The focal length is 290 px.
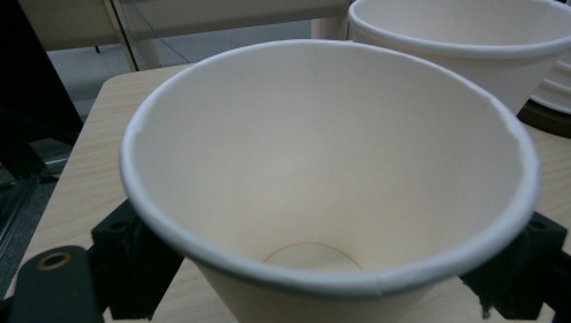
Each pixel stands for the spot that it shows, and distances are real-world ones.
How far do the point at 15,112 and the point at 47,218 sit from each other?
127.4 cm

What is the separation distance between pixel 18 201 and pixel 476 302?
154.1 cm

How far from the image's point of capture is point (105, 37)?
1.636 metres

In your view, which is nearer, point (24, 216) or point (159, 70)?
point (159, 70)

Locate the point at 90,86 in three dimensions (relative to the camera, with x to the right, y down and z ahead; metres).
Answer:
(-1.372, -0.532, 2.043)

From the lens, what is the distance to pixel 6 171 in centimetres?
125.2

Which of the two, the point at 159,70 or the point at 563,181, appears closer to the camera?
the point at 563,181

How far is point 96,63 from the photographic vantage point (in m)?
2.329

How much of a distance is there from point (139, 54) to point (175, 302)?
1945mm

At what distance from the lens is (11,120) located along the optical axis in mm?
1074

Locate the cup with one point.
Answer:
(323, 167)

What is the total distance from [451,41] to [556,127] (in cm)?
14.3

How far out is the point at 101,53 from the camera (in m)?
2.505

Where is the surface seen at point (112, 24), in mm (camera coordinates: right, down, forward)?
(-955, -758, 1597)

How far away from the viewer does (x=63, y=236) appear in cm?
17.0

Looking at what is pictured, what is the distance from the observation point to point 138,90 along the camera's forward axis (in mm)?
306

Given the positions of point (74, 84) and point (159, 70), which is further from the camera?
point (74, 84)

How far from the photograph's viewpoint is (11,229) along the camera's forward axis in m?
1.078
